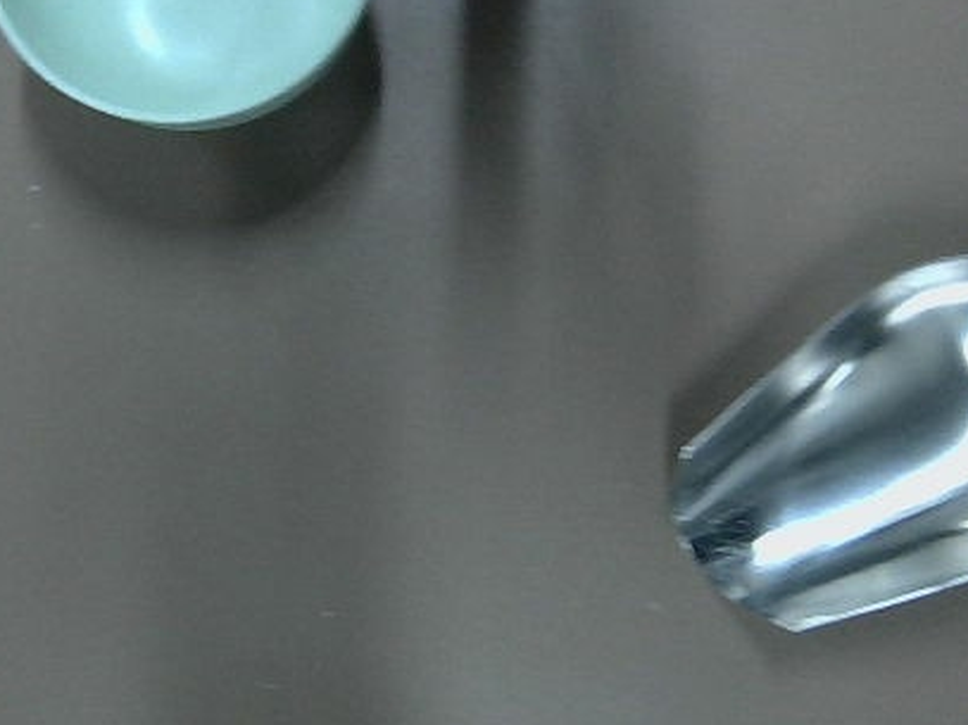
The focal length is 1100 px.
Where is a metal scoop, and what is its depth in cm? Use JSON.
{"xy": [954, 429], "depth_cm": 35.7}
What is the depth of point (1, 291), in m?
0.405
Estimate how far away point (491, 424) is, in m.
0.389
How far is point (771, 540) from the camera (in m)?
0.367
